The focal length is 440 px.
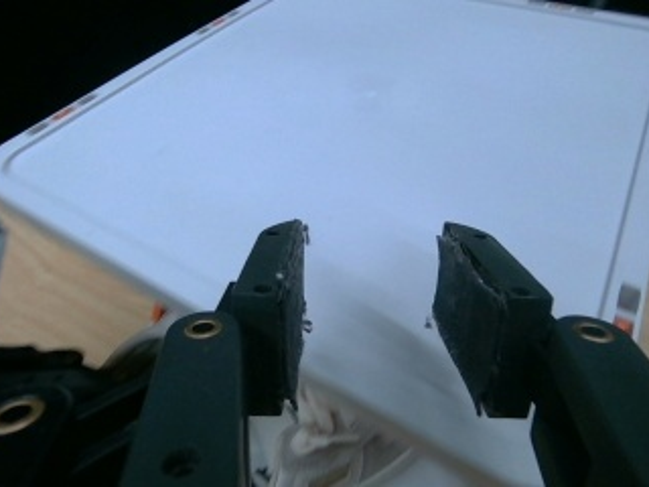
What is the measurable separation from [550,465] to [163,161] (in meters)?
0.17

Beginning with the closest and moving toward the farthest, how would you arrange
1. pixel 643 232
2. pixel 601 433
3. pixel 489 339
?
pixel 601 433 < pixel 489 339 < pixel 643 232

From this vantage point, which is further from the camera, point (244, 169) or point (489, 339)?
point (244, 169)

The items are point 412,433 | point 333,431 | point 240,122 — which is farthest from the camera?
point 333,431

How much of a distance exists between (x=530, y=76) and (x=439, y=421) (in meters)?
0.17

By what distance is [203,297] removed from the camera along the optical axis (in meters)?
0.13

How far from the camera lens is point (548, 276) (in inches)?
5.20

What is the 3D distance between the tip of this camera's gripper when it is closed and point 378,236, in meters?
0.04

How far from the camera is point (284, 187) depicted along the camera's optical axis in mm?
168

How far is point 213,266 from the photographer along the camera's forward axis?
0.14 m

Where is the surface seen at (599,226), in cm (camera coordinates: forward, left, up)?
(14.3, -9.1, 0.6)

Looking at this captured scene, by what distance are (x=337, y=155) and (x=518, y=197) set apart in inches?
2.79

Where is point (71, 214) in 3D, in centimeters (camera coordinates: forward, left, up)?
(15.9, 9.0, 1.1)

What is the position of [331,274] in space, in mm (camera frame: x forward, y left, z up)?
(140, -2, -10)

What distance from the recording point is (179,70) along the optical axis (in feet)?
0.76

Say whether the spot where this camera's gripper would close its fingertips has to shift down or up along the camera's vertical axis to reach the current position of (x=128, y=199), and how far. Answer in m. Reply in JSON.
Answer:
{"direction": "up", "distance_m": 0.023}

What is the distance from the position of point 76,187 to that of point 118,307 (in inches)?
7.53

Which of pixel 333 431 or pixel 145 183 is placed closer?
pixel 145 183

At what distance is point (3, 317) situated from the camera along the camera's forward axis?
34.3 cm

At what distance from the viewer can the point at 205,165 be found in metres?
0.18

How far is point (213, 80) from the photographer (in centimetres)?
22.3

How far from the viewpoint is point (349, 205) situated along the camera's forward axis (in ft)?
0.52

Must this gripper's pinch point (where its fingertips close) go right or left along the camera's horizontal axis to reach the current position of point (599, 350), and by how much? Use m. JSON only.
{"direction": "right", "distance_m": 0.028}

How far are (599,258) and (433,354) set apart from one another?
63 mm

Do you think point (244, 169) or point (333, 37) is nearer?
point (244, 169)

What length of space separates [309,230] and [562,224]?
0.282 feet

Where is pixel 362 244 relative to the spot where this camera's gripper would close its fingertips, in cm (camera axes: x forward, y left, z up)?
(3.6, -0.1, 0.6)
